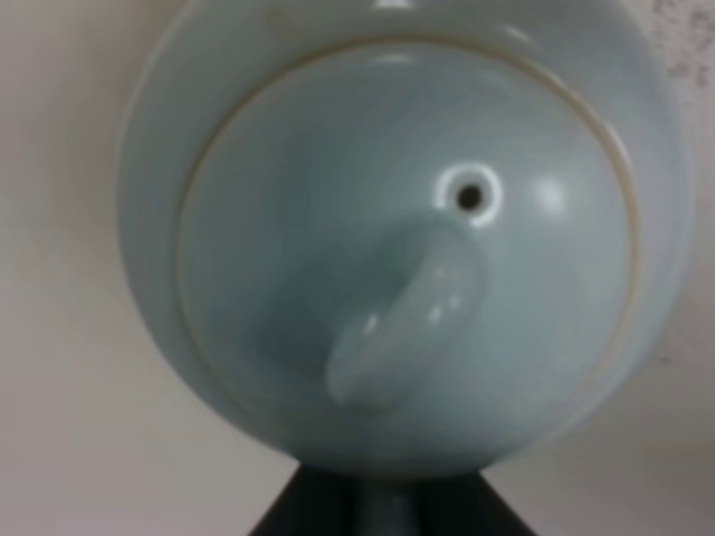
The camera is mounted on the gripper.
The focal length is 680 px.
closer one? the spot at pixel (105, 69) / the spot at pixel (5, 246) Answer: Looking at the spot at pixel (105, 69) and the spot at pixel (5, 246), the camera sits closer to the spot at pixel (105, 69).
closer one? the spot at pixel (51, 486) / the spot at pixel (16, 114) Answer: Looking at the spot at pixel (51, 486) and the spot at pixel (16, 114), the camera sits closer to the spot at pixel (16, 114).
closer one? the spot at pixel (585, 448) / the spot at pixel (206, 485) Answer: Looking at the spot at pixel (585, 448) and the spot at pixel (206, 485), the camera sits closer to the spot at pixel (585, 448).
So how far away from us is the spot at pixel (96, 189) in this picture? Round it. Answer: From where the picture was taken, the spot at pixel (96, 189) is about 30 cm away.
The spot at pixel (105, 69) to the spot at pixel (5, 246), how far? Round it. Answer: The spot at pixel (5, 246) lies at a distance from the spot at pixel (105, 69) of about 10 cm.
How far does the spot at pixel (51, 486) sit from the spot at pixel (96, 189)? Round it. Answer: In the real scene, the spot at pixel (96, 189) and the spot at pixel (51, 486) are separated by 17 cm, point to point.
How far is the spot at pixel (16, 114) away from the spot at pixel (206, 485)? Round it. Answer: The real-world distance between the spot at pixel (16, 114) and the spot at pixel (206, 485) is approximately 19 cm.
